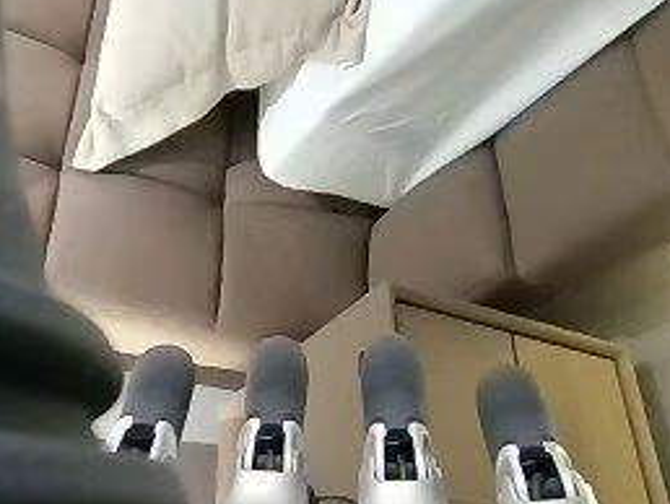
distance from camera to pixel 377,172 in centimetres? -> About 98.2 cm
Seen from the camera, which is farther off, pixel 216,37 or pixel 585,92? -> Pixel 216,37
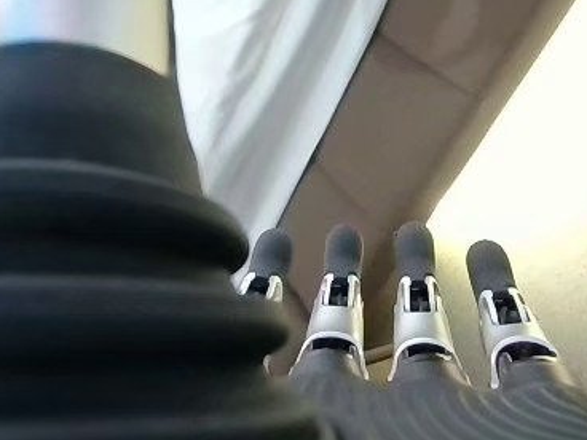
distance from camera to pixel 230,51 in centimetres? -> About 58.7 cm
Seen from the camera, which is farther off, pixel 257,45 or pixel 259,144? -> Pixel 259,144
